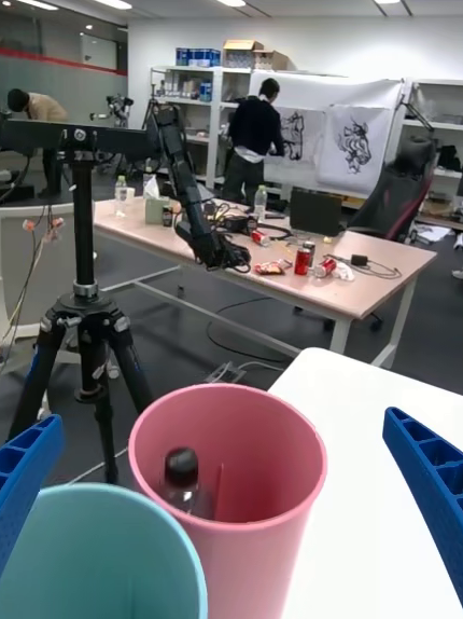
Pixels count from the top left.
Point <322, 112> or point <57, 8>, farther from camera?
point <57, 8>
The bottle at <182, 480> or the pink bin at <257, 539>, farther from camera?
the bottle
Point <283, 257> or point <320, 394>, farther from camera?
point <283, 257>
Point <198, 588> or point <366, 181>, farther from camera?
point <366, 181>
Is the gap between the camera and point <59, 276> smaller than 400 cm? Yes or no?
yes
What distance is there between the bottle at <182, 480> and the pink bin at <257, 539>, in centimetres?
11 cm
How far apart are point <198, 588> and point <320, 394> in real space, point to point, in centimetres?
59 cm
